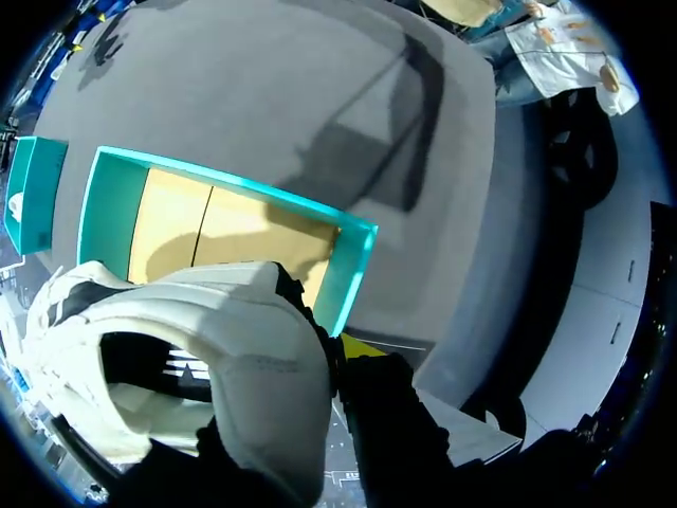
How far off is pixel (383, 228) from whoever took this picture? 355 mm
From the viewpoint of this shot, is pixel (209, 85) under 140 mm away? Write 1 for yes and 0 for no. 0
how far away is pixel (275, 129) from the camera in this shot 308 mm
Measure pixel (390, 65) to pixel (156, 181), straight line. 486 mm
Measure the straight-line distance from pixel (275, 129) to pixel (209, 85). 173 mm
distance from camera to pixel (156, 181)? 282 mm
